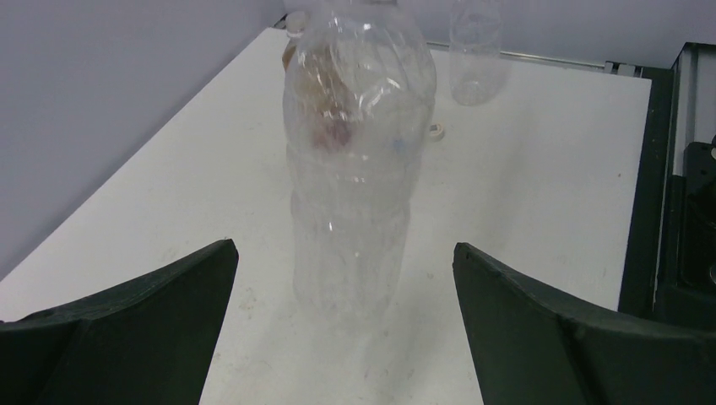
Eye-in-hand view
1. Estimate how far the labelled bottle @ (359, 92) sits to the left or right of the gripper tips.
I'd say 0.006 meters right.
